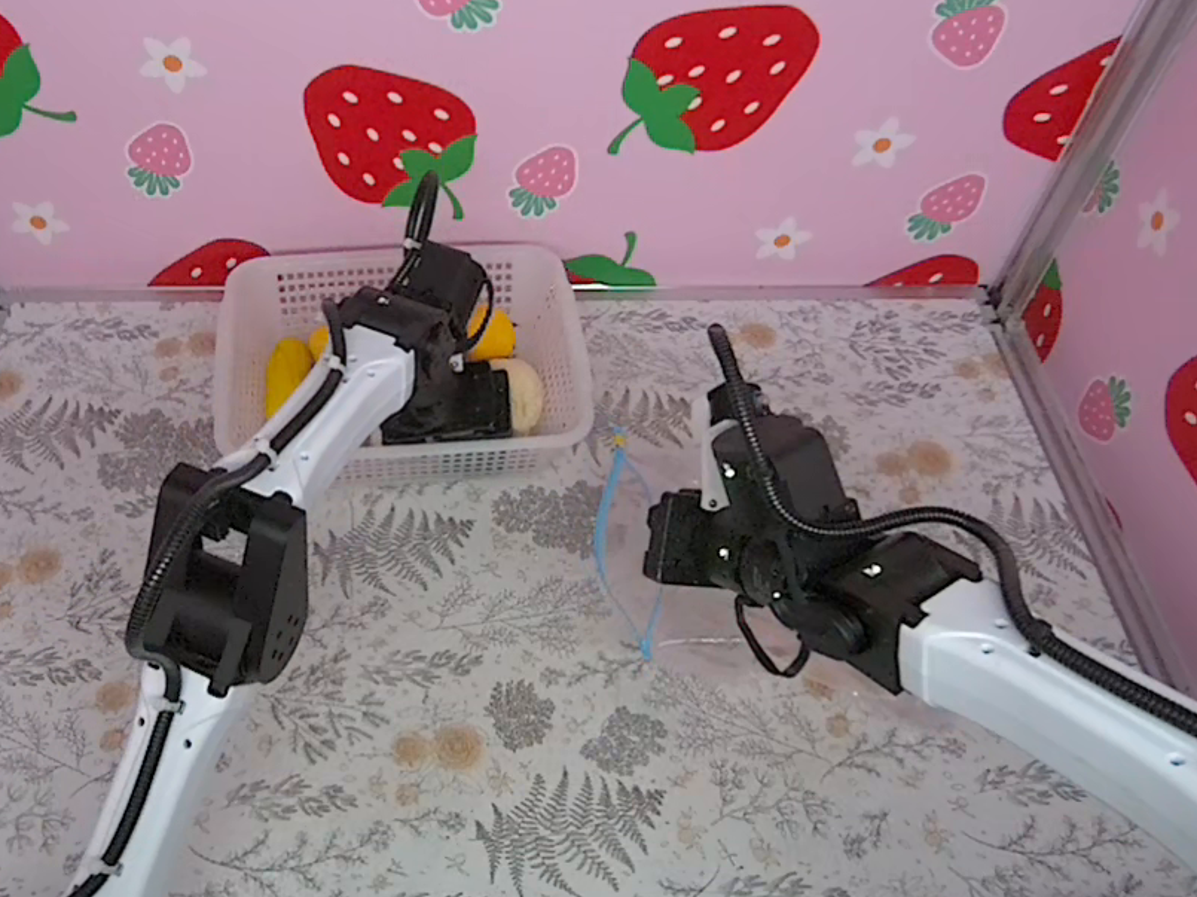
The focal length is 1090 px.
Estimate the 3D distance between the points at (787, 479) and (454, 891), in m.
0.434
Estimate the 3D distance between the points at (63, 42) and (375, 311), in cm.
47.4
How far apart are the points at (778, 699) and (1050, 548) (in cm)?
32.9
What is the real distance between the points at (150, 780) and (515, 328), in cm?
63.4
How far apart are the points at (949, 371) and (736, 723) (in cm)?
50.1
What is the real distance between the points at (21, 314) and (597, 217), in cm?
65.9
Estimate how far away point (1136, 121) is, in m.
1.061
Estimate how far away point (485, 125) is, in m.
1.116
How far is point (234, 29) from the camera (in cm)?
103.5
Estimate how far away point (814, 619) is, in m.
0.616
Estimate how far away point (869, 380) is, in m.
1.167
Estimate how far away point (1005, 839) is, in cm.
86.0
